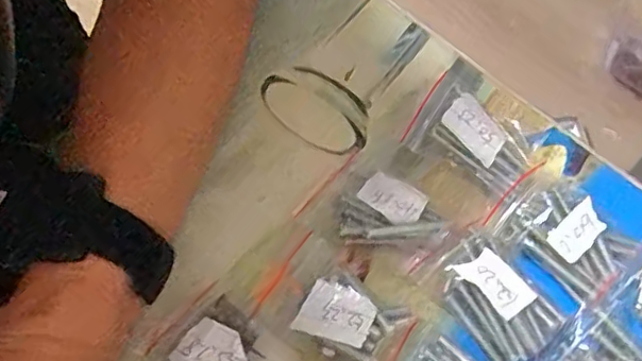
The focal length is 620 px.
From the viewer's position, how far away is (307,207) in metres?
0.306

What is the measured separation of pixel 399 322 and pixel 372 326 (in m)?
0.012

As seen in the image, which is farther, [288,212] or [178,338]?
[288,212]

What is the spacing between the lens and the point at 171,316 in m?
0.278

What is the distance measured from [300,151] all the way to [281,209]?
0.108 feet

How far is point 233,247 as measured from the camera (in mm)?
299

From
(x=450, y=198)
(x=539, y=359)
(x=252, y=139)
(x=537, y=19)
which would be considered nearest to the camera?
(x=539, y=359)

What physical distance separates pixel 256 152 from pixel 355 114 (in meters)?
0.055

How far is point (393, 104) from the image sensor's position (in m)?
0.323

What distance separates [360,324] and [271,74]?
0.149m

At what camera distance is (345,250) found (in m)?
0.291

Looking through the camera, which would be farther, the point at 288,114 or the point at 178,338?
the point at 288,114

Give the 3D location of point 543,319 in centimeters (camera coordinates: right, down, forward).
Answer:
(9.8, 6.1, 26.5)

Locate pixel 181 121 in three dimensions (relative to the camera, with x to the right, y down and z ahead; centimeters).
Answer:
(-5.9, -2.5, 26.7)

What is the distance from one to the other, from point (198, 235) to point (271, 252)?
36 millimetres

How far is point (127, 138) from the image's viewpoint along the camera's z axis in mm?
274

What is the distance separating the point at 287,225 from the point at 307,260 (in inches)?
0.91

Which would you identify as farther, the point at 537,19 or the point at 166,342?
the point at 537,19

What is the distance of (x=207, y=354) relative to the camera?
0.266 meters

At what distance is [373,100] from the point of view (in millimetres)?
328

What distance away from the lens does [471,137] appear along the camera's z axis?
0.299 m

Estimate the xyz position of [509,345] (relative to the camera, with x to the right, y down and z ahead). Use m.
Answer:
(0.082, 0.072, 0.264)

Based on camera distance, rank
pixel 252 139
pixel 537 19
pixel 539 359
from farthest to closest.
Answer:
pixel 537 19 > pixel 252 139 > pixel 539 359
